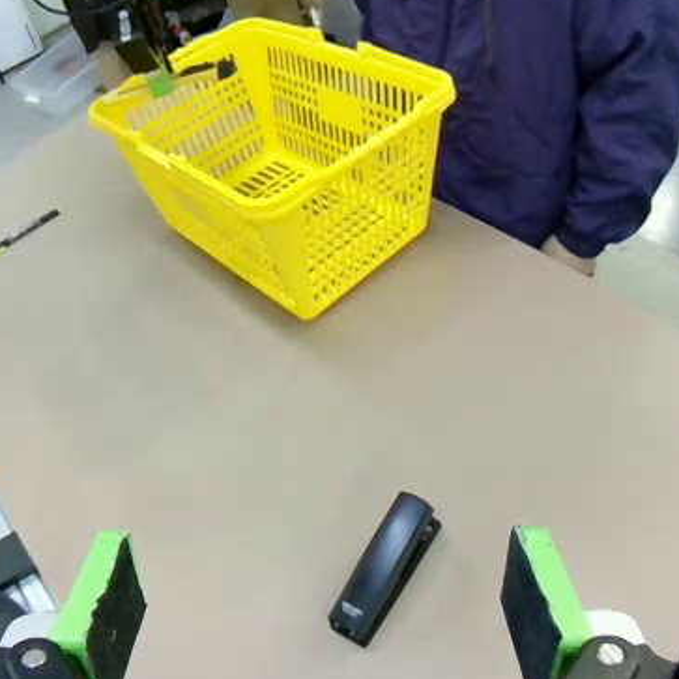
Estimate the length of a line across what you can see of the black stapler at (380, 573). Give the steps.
Physical size ~ 11.5 cm
Endpoints: (344, 634), (425, 501)
Apparent size = sqrt((425 - 344)**2 + (634 - 501)**2) = 156 px
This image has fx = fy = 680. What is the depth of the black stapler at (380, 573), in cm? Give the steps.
Distance from the camera = focal length * physical size / apparent size = 680 * 11.5 / 156 = 50.1 cm
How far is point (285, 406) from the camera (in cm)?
64.1
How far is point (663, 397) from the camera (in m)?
0.564
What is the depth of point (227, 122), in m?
0.849
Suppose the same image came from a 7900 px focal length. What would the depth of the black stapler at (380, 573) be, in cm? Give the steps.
Distance from the camera = focal length * physical size / apparent size = 7900 * 11.5 / 156 = 582.4 cm
